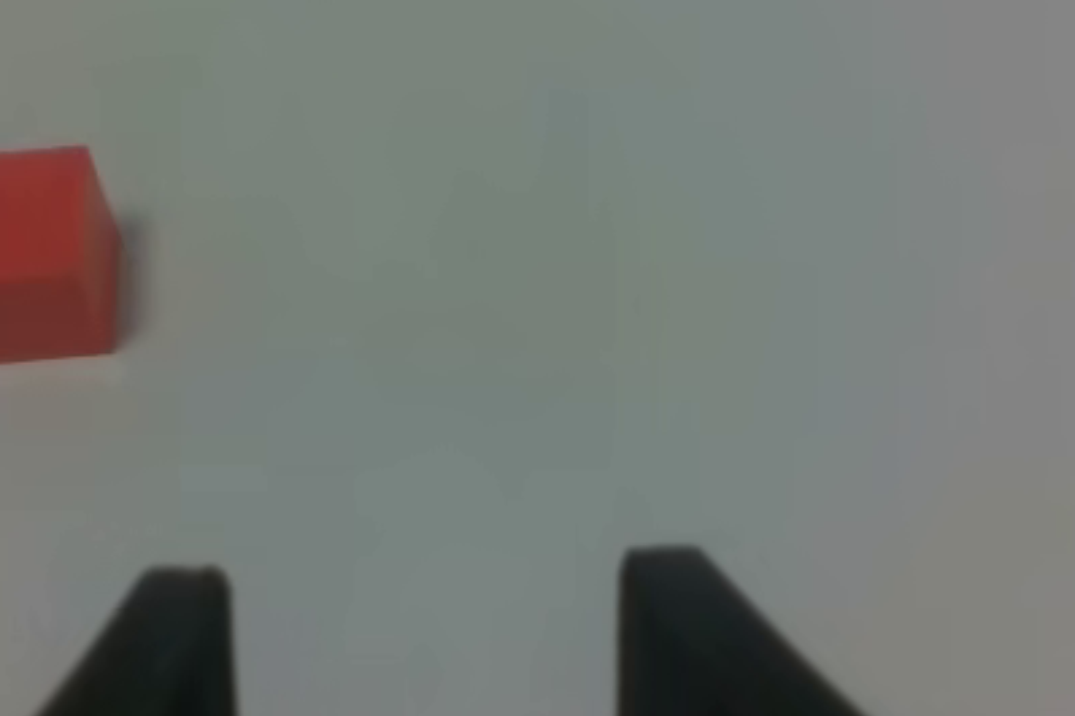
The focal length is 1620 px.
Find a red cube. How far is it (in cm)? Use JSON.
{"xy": [20, 252], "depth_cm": 37.9}
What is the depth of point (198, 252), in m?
0.424
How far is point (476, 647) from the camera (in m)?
0.350
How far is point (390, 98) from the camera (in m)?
0.452
